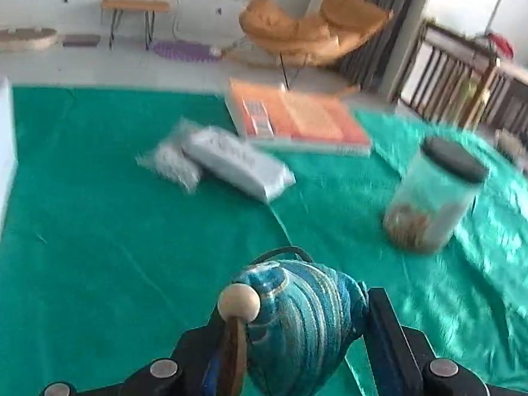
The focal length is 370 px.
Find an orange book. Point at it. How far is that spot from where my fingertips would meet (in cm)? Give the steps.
Where the fingertips would meet: at (300, 300), depth ≈ 13.1 cm
Orange book: at (267, 116), depth ≈ 52.3 cm
Forward = object depth - fingertip depth = 52.3 - 13.1 = 39.2 cm
Right of the fingertips ≈ -4.9 cm
Down from the fingertips ≈ -16.2 cm
Total distance = √(forward² + right² + down²) = √(39.2² + (-4.9)² + (-16.2)²) = 42.7 cm
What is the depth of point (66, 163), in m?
0.346
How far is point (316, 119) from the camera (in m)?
0.563
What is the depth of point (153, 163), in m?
0.366
